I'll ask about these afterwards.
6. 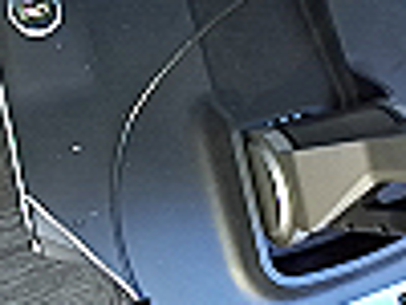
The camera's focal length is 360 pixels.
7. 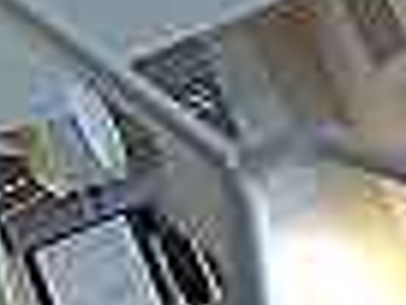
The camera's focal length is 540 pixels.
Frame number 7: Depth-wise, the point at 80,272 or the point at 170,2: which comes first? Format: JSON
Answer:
{"estimate": "point at 170,2"}
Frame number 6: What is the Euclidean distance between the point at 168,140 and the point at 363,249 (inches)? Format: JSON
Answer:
{"estimate_in": 10.4}
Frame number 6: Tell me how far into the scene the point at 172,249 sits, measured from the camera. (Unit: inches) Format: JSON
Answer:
{"estimate_in": 15.1}
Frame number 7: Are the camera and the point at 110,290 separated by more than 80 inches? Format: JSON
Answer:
{"estimate": true}
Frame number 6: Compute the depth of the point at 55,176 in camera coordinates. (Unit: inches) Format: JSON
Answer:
{"estimate_in": 14.6}
